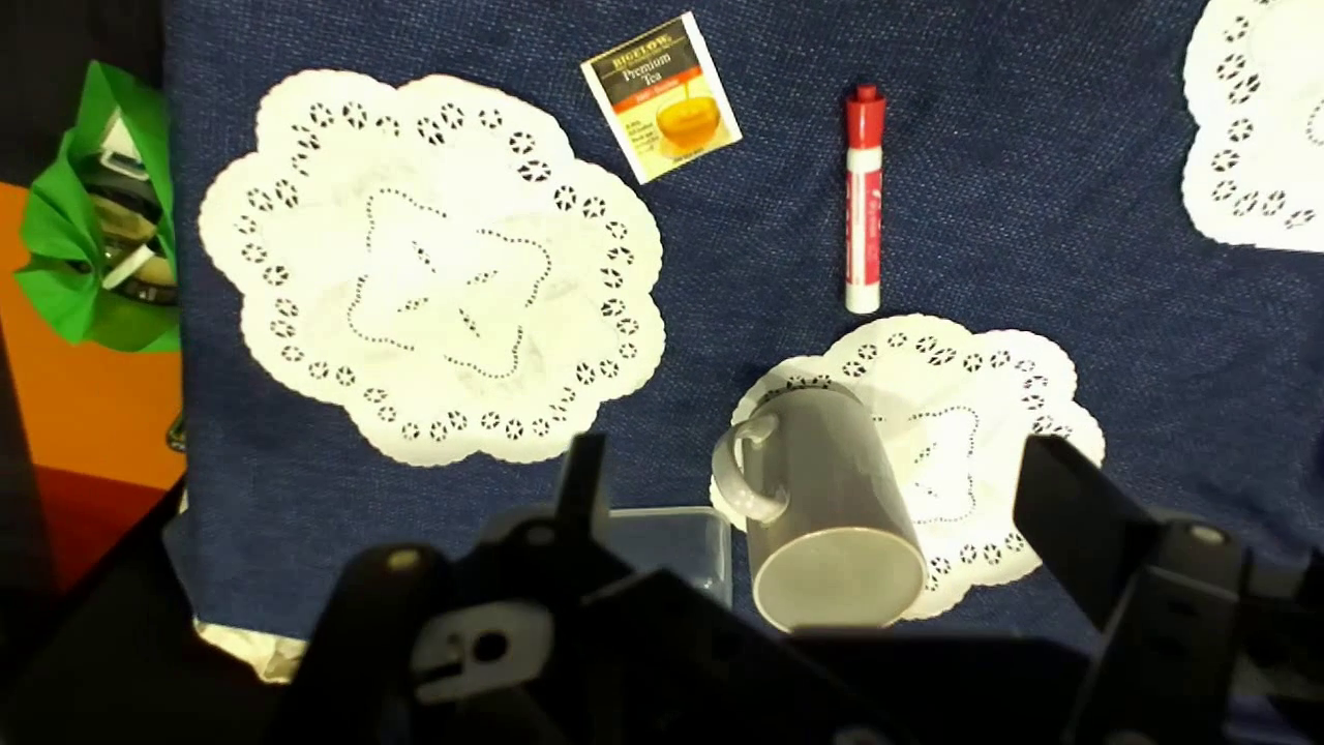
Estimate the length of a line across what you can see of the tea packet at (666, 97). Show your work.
Real size ≈ 5.5 cm
Endpoints: (610, 124), (717, 74)
Size in the image = √((717 − 610)² + (124 − 74)²) = 118 px
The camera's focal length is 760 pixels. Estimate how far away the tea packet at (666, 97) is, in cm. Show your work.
Distance from the camera = focal length × real size / size in the image = 760 × 5.5 / 118 = 35.4 cm
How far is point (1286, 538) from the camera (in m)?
0.54
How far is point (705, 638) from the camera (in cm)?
8.6
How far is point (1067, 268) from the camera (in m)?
0.42
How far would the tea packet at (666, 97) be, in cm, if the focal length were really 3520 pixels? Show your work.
Distance from the camera = focal length × real size / size in the image = 3520 × 5.5 / 118 = 164.1 cm
